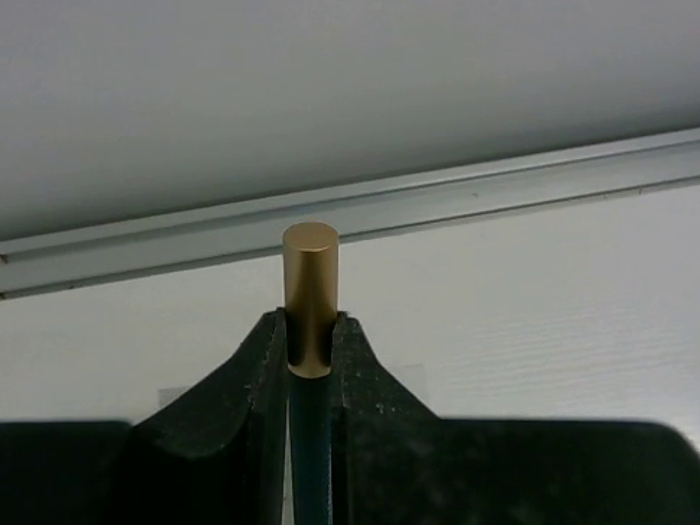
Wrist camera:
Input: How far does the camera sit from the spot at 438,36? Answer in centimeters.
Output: 32.6cm
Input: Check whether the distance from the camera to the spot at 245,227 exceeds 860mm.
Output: No
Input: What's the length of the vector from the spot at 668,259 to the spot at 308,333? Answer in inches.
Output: 13.1in
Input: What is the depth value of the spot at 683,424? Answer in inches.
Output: 13.5in
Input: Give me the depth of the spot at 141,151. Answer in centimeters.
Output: 36.8cm
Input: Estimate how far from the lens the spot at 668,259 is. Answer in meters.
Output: 0.383m
